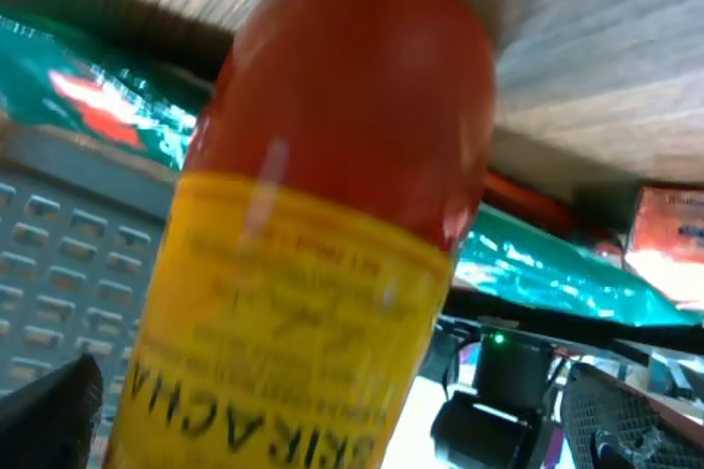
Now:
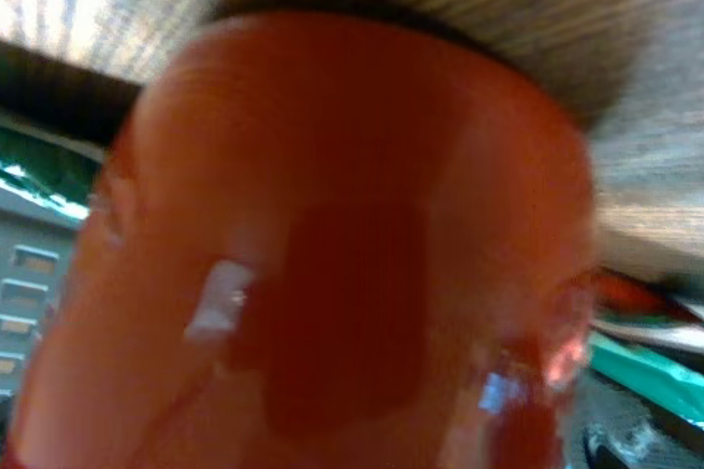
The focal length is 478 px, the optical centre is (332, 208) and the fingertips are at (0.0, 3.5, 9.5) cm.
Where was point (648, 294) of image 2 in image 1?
[570, 215]
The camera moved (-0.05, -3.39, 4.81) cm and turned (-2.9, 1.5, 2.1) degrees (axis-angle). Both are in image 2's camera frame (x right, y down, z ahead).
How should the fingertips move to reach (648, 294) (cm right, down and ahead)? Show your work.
Same point in image 1: (570, 215)
Lens distortion: small
Without the rotation = (570, 215) rotated by (2.9, -1.5, -2.1) degrees = (554, 182)
Disparity in y = 182 - 294 = -112 px
Pixels from centre = 182 - 208 = -26 px
Depth = (focal length * move down - pixels from centre * move ahead) / disparity = (478 * (-3.39) - (-26) * 4.81) / (-112) = (-1620.42 - (-125.06)) / (-112) = -1495.36 / (-112) = 13.4 cm
Right of the camera = (x - centre x) * depth / focal length = (648 - 332) * 13.4 / 478 = 8.9 cm
Down from the camera = (y - centre y) * depth / focal length = (294 - 208) * 13.4 / 478 = 2.4 cm
Offset = (right, down, depth) - fingertips = (8.9, 2.4, 13.4) - (0.0, 3.5, 9.5) = (8.9, -1.1, 3.9) cm
Is that point where the fingertips would close? no
